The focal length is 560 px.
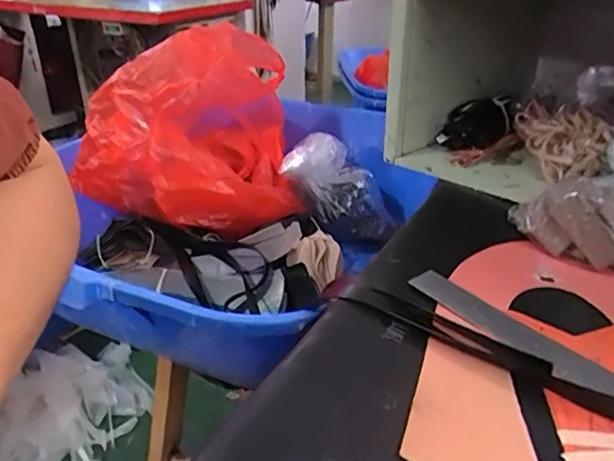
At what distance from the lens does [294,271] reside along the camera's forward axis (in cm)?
71.2

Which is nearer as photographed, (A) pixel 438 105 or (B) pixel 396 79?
(B) pixel 396 79

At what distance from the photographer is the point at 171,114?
72.7 centimetres

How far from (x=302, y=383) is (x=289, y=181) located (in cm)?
46.7

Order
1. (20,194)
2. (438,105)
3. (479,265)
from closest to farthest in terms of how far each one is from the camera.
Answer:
(20,194) < (479,265) < (438,105)

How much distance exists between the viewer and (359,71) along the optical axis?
1.461 meters

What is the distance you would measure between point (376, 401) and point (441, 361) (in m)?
0.053

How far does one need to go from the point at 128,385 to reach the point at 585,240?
1.172 meters

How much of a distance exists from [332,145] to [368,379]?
514mm

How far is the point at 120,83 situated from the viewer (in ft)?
2.588

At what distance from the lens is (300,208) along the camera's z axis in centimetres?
82.6

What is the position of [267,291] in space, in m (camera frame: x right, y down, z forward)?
(-0.050, 0.077, 0.705)

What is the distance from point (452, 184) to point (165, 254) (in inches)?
15.63

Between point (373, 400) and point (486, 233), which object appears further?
point (486, 233)

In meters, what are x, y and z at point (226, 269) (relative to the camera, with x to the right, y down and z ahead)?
(-0.111, 0.054, 0.767)

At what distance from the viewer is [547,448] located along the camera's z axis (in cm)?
28.8

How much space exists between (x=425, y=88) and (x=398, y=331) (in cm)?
43.0

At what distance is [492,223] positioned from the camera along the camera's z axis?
536 mm

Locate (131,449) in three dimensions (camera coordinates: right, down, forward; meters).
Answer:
(-0.388, 0.486, 1.234)

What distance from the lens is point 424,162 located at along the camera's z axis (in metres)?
0.637

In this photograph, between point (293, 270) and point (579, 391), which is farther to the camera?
point (293, 270)

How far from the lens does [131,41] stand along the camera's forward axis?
2335mm

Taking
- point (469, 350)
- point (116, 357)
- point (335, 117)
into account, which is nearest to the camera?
point (469, 350)
